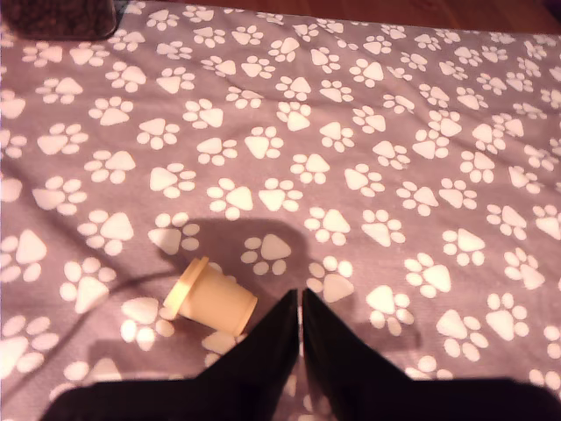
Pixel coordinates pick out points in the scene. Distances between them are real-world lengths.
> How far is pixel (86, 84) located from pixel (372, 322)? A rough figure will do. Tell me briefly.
roughly 11 inches
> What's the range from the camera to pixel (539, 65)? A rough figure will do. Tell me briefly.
I'd estimate 18 inches.
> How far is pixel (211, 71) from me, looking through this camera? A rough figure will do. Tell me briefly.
I'd say 14 inches.
